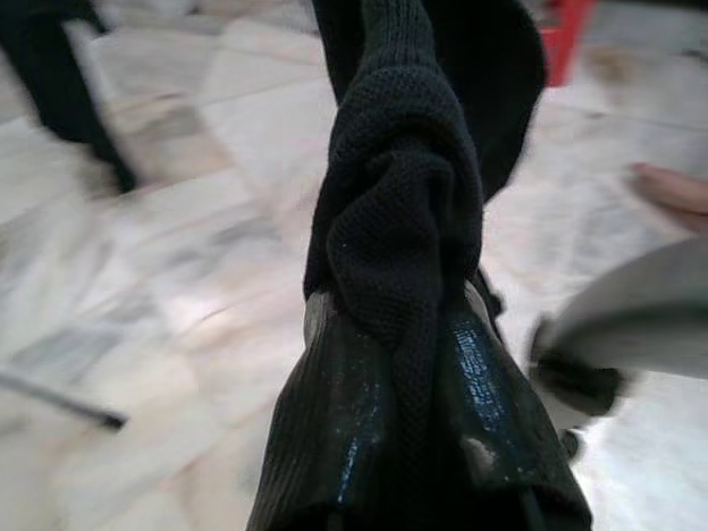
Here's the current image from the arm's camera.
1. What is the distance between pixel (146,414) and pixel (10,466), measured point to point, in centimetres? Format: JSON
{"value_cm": 23.7}
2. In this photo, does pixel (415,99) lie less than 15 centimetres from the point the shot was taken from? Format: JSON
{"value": true}
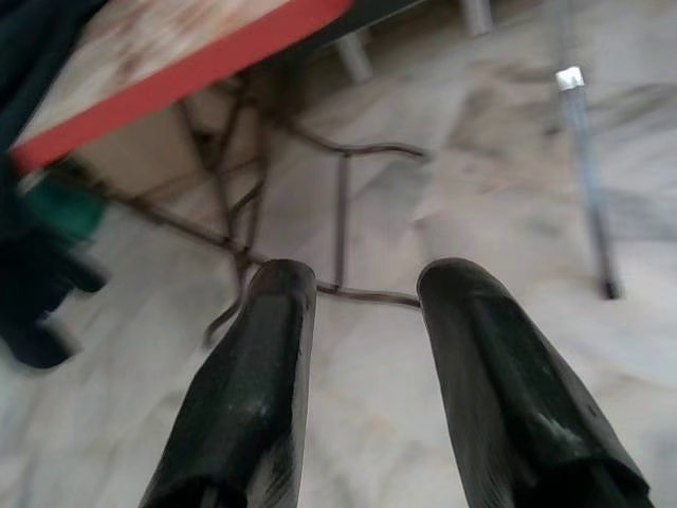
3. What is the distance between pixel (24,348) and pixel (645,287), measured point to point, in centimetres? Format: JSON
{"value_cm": 89.7}
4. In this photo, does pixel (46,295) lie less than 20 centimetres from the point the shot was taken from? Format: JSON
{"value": false}
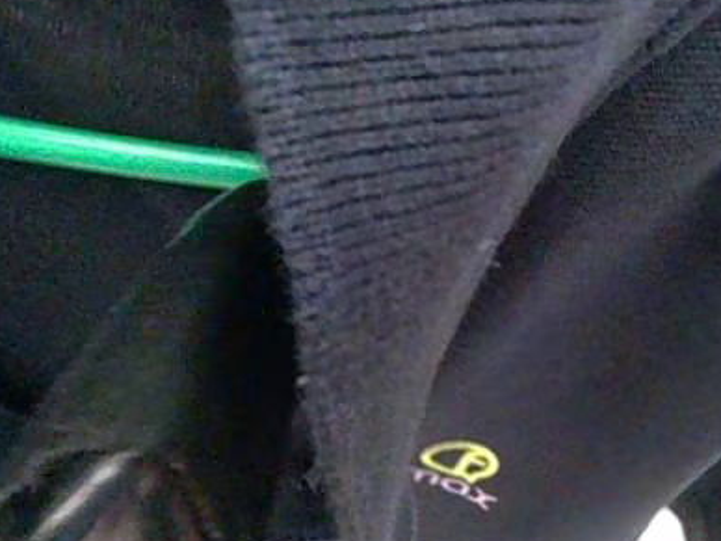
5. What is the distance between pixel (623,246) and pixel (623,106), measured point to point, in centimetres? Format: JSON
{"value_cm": 2.5}
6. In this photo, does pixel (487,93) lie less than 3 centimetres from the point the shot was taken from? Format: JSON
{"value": false}
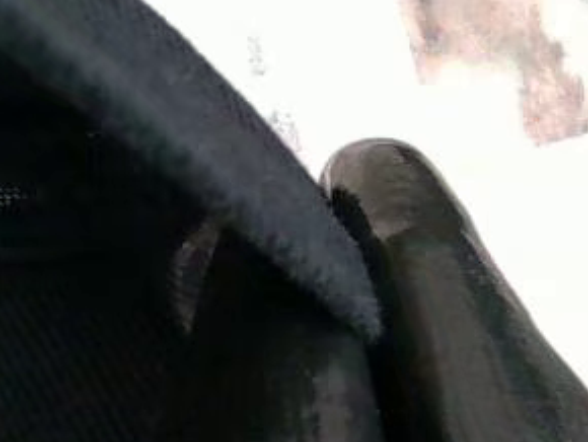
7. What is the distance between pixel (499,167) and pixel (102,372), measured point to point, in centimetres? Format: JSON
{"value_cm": 94.8}
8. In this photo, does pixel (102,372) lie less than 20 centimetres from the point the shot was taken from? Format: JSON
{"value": true}
